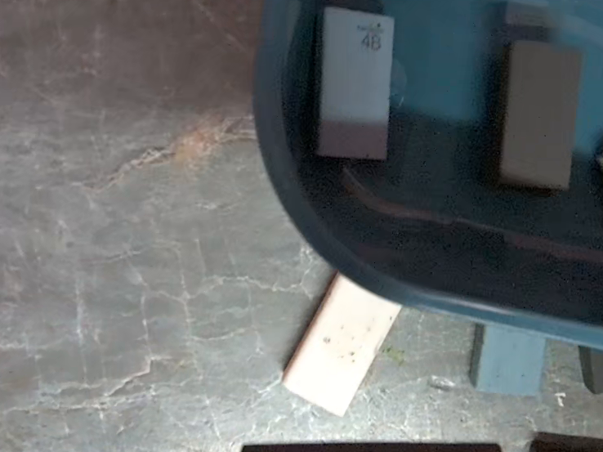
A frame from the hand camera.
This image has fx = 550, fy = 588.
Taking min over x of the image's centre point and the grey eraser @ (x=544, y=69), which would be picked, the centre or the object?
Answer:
the centre
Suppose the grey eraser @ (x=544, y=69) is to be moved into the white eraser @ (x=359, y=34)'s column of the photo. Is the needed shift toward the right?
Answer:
no
